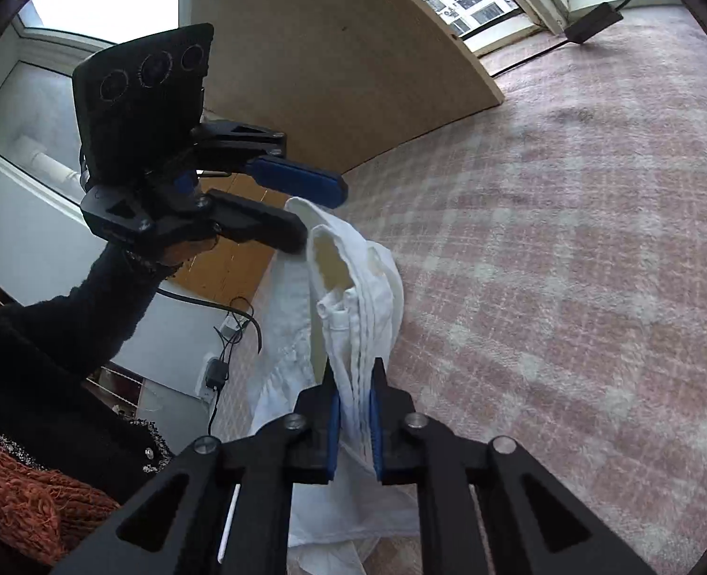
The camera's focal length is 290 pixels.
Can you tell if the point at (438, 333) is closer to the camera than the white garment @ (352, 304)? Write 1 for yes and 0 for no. 0
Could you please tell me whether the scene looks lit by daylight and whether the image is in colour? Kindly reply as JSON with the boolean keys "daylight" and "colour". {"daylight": true, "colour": true}
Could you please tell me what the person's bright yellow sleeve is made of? The sleeve is black, not yellow.
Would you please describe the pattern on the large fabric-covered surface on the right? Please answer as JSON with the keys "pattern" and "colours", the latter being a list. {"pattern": "plaid", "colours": ["pink", "white"]}
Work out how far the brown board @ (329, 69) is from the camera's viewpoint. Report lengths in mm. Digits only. 280
